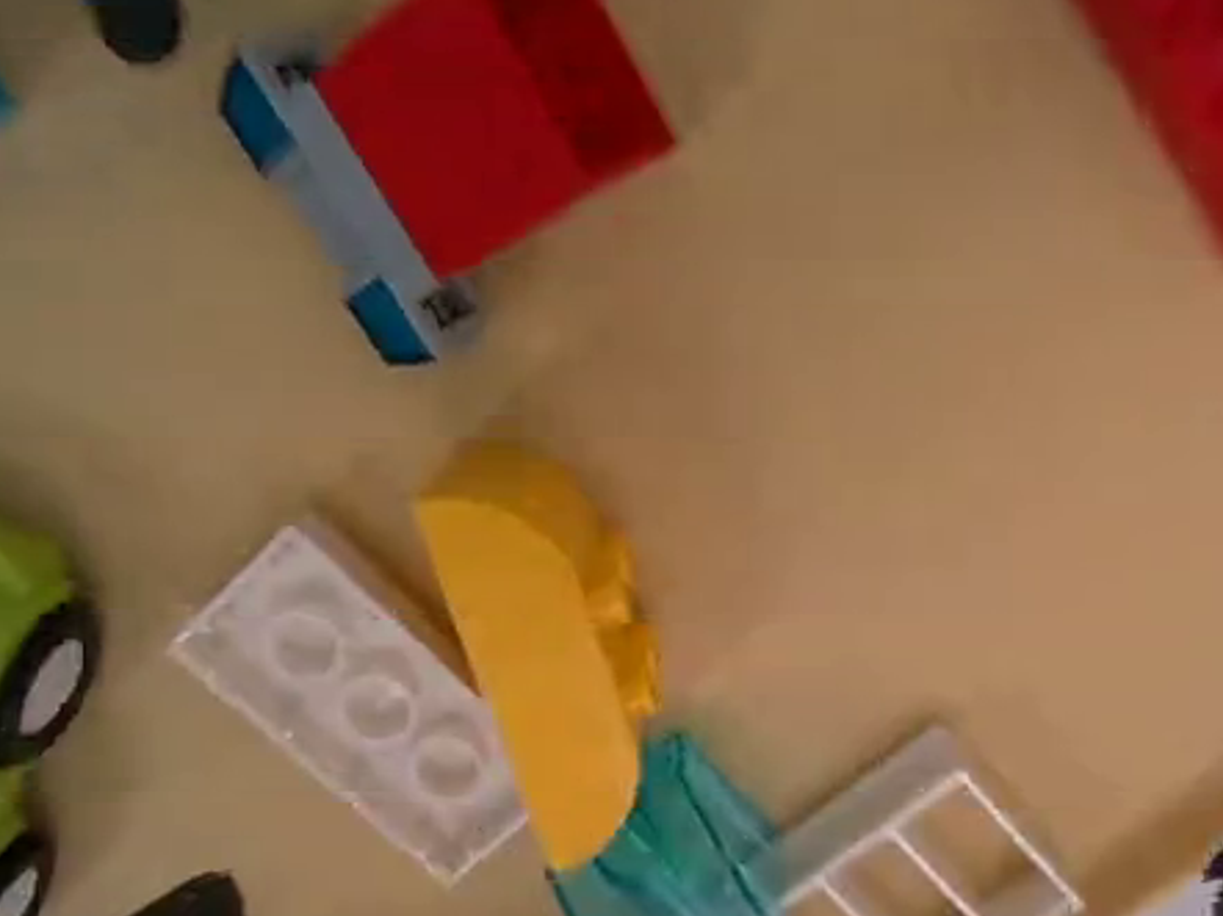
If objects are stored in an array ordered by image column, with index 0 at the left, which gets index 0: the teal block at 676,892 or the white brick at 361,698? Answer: the white brick
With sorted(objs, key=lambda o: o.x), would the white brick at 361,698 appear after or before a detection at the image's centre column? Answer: before
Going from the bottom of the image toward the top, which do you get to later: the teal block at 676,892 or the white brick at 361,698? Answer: the white brick
